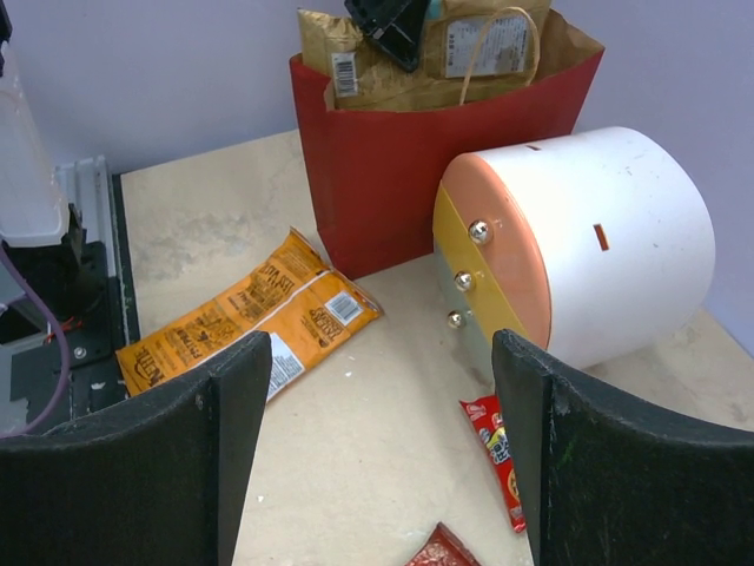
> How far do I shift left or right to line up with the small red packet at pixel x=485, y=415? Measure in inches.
From here, 4.3 inches to the right.
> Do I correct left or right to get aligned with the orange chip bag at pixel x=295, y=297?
The orange chip bag at pixel x=295, y=297? left.
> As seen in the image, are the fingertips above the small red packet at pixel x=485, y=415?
Yes.
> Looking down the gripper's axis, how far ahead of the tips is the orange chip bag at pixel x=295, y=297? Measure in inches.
About 10.9 inches.
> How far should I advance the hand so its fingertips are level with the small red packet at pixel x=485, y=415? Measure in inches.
4.9 inches in the pointing direction.
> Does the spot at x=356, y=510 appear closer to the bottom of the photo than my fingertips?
Yes.
